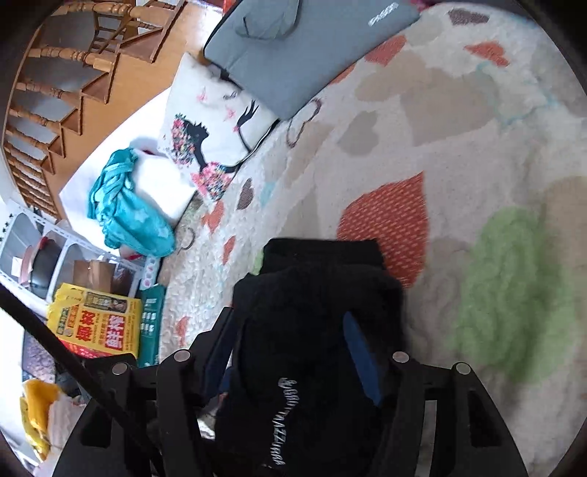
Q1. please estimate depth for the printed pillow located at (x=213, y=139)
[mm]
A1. 476 mm.

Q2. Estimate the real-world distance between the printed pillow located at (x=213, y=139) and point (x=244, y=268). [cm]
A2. About 33.8 cm apart.

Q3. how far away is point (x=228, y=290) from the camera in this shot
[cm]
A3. Roughly 38.2 cm from the viewpoint.

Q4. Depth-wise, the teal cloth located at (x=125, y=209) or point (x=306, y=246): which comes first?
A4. Point (x=306, y=246) is nearer.

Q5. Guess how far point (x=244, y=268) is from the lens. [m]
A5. It's roughly 0.363 m from the lens.

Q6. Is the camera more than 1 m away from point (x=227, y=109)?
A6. No

